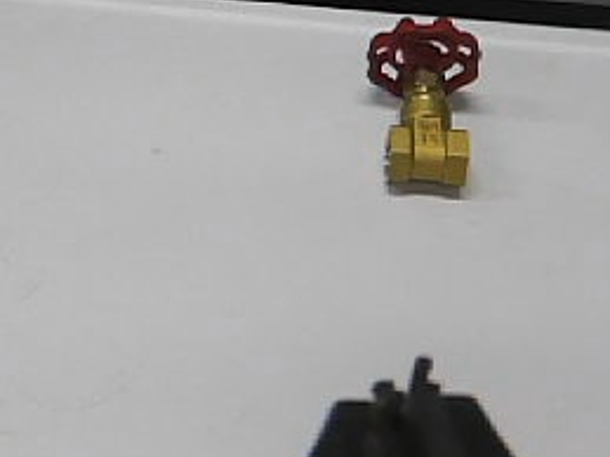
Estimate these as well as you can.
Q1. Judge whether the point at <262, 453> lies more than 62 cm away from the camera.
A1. No

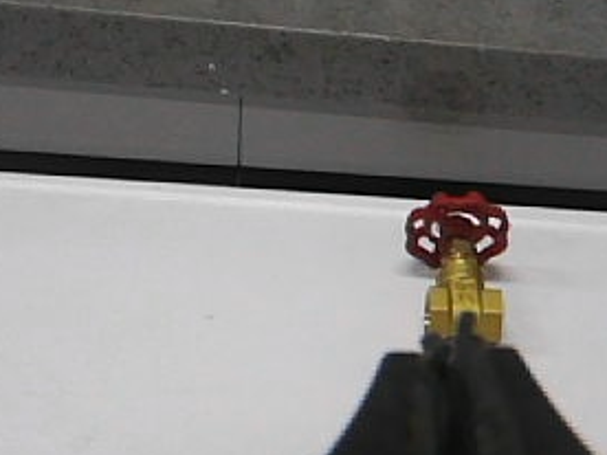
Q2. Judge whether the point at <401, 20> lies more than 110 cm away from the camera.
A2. No

